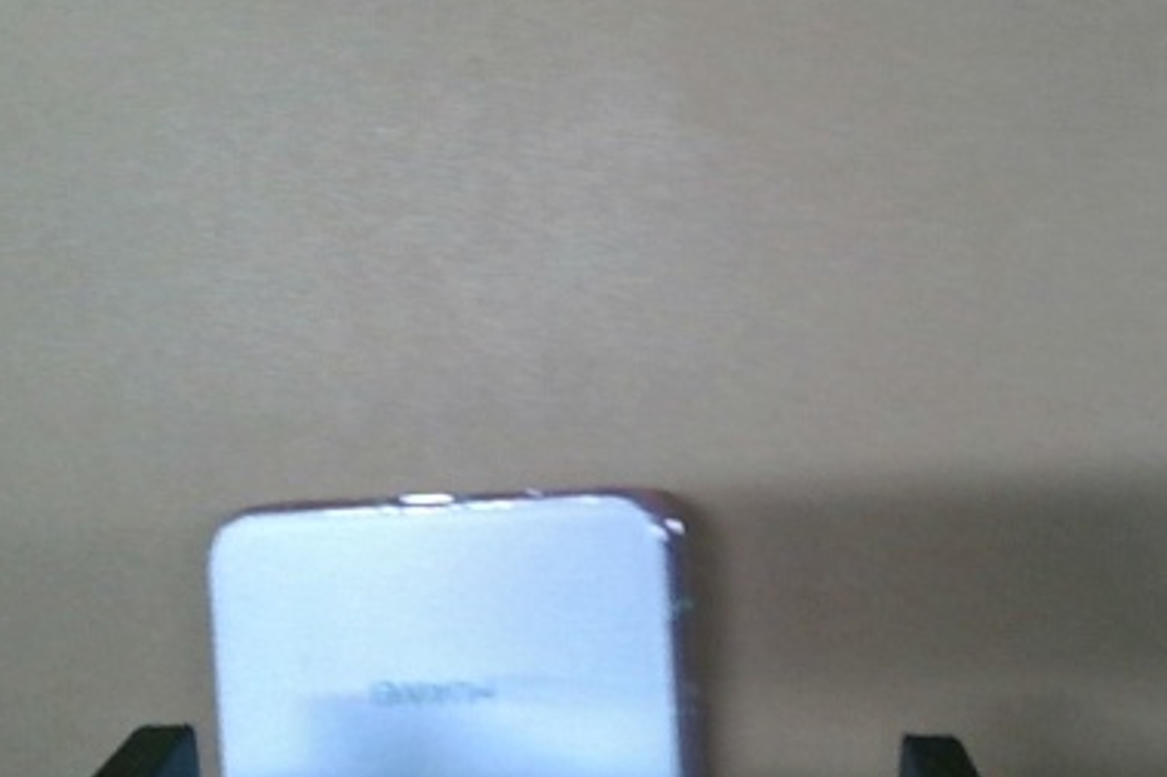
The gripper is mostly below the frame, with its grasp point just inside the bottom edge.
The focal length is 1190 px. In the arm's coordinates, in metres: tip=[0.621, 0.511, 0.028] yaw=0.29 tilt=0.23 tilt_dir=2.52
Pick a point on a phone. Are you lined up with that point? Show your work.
Phone: pixel (459, 695)
Spot straight below the gripper: (578, 739)
Error right in the image ≈ -0.018 m
Error up in the image ≈ 0.006 m
Image right, in the arm's axes = (cos(yaw), sin(yaw)) = (cos(0.29), sin(0.29)) = (0.958, 0.286)
Image up, in the arm's axes = (-sin(yaw), cos(yaw)) = (-0.286, 0.958)
Move = error right × image right + error up × image up = -0.018 × (0.958, 0.286) + 0.006 × (-0.286, 0.958) = (-0.019, 0.001) m
Target = tip + move = (0.621, 0.511) + (-0.019, 0.001) = (0.602, 0.512) m
Distance to move = √((-0.019)² + 0.001²) = 0.019 m
Lined up (within 0.02 m)? 0.019 < 0.02, so yes
